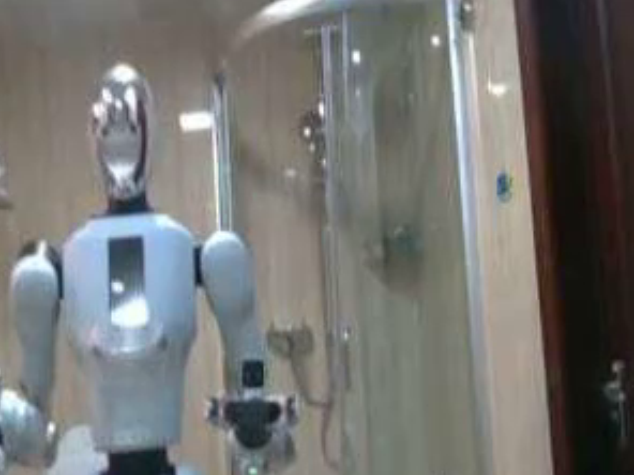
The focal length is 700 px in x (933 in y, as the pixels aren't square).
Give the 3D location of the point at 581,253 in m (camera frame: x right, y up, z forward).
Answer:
(0.566, -0.028, 1.573)

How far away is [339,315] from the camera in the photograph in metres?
2.671

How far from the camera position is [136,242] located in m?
1.262

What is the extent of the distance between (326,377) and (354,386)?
0.108 meters

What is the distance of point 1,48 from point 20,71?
112 millimetres

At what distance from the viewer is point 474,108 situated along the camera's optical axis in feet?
6.885

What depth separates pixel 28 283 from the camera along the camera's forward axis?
49.81 inches

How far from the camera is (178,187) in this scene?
108.17 inches

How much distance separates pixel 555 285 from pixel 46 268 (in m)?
1.070

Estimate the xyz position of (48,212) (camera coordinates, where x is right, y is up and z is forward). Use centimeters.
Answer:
(-107.6, 7.7, 270.0)

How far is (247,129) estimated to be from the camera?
2793 millimetres

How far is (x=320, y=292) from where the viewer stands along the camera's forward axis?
2.737 metres

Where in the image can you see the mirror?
[178,182]

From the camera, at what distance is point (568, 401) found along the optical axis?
1532mm

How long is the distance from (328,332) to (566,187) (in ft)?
4.071
